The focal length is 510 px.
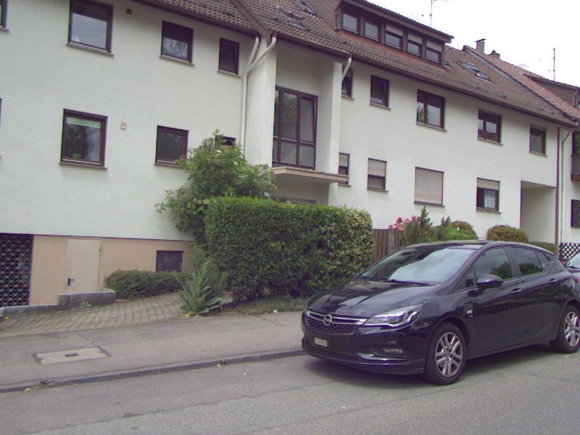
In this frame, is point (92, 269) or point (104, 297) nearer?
point (104, 297)

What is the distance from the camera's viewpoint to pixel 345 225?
34.9 ft

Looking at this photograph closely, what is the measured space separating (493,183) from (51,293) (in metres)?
17.6

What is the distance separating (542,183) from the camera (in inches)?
985

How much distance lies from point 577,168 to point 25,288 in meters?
24.5

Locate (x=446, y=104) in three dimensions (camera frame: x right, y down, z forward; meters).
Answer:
(5.92, -4.12, 19.76)

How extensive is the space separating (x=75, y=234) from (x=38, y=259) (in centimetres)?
100

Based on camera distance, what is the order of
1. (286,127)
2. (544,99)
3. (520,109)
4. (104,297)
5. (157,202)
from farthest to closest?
(544,99) → (520,109) → (286,127) → (157,202) → (104,297)

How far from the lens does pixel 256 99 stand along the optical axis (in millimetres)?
14018

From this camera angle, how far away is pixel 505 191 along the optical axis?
72.7 ft

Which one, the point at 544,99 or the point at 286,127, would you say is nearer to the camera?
the point at 286,127

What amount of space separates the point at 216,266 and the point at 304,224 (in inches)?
74.8

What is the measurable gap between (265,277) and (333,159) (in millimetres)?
6591

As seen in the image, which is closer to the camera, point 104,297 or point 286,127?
point 104,297

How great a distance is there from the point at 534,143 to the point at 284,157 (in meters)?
15.0

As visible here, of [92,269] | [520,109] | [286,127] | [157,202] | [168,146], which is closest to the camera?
[92,269]

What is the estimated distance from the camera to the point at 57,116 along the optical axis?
11.6 metres

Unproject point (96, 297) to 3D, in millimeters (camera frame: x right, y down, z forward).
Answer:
(-4267, 1686, 10875)

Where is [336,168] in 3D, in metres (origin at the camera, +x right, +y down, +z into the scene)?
(1.47, -1.51, 16.40)

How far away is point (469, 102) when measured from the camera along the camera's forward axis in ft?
67.7

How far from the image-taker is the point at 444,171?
19.7 m

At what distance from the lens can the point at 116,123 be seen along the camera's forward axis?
12.3 m

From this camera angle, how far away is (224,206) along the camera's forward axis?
9251 millimetres
